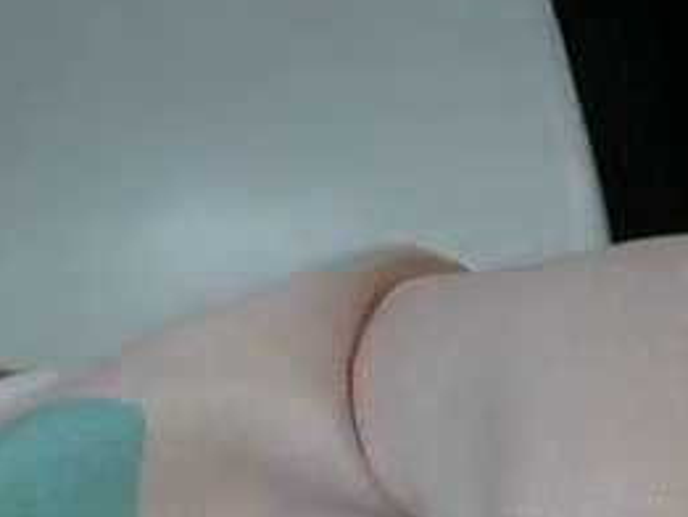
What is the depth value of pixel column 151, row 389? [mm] The depth of pixel column 151, row 389 is 112 mm.
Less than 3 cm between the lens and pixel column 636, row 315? No.
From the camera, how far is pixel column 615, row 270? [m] In this image, the depth of pixel column 615, row 270 is roughly 0.088 m.
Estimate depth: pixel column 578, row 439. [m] The camera is separated from pixel column 578, row 439 by 0.071 m.
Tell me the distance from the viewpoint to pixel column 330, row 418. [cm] Pixel column 330, row 418 has a depth from the camera of 10.6 cm.
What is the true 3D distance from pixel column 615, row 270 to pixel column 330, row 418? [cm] The Euclidean distance from pixel column 615, row 270 to pixel column 330, row 418 measures 3.4 cm.
